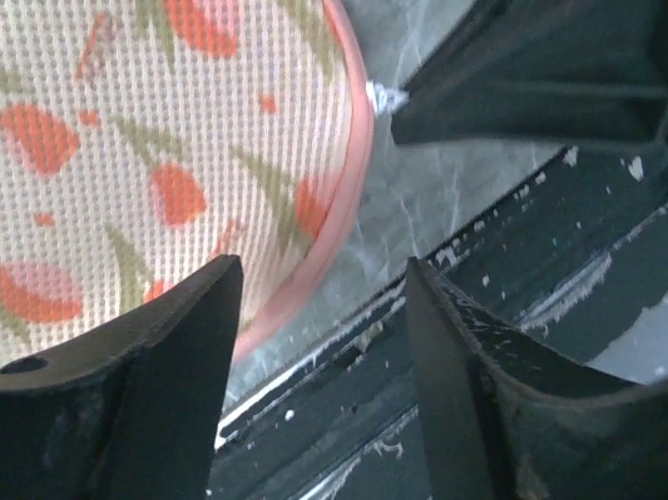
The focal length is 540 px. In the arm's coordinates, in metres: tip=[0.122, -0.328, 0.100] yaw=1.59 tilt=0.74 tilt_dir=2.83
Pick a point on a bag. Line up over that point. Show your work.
Bag: pixel (65, 112)
Where the gripper would land: (295, 232)
Offset right in the picture ~ -0.069 m
Offset up in the picture ~ 0.041 m
Picture right, in the arm's axes = (cos(yaw), sin(yaw)) = (cos(1.59), sin(1.59)) = (-0.019, 1.000)
Picture up, in the arm's axes = (-sin(yaw), cos(yaw)) = (-1.000, -0.019)
Move = offset right * picture right + offset up * picture up = -0.069 * (-0.019, 1.000) + 0.041 * (-1.000, -0.019) = (-0.040, -0.070) m
Target = tip + move = (0.122, -0.328) + (-0.040, -0.070) = (0.082, -0.398) m
Length of the move = sqrt((-0.040)**2 + (-0.070)**2) = 0.081 m
Lined up before the move (within 0.02 m)? 0.081 >= 0.02, so no
